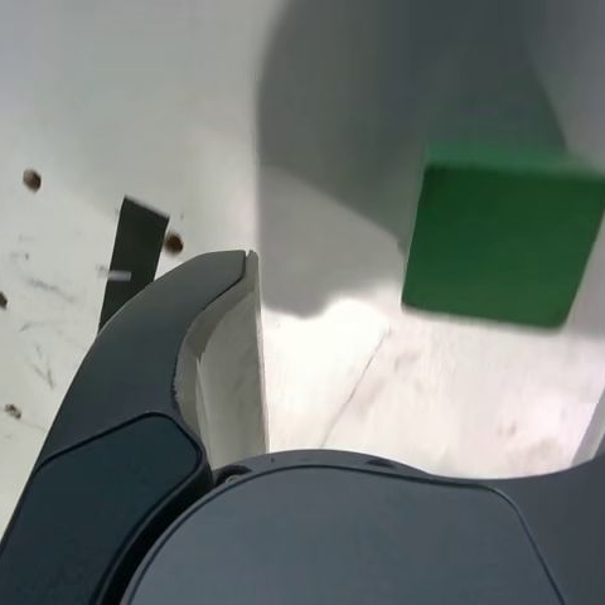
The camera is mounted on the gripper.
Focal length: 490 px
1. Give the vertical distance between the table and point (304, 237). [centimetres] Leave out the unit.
0
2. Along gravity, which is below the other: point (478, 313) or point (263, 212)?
point (263, 212)
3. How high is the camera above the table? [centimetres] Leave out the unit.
17
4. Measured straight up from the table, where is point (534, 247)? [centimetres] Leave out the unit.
4
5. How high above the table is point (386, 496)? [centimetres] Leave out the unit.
12
